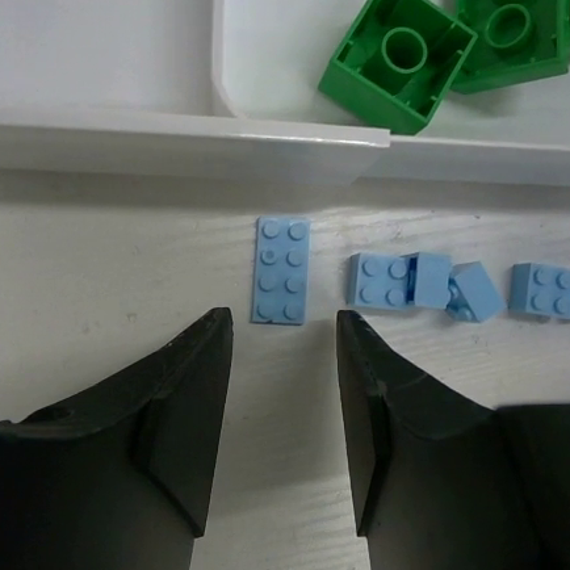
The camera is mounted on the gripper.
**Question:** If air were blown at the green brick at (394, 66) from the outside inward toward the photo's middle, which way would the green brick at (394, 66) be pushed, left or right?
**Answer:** left

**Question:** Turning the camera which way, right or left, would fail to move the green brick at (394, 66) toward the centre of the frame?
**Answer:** left

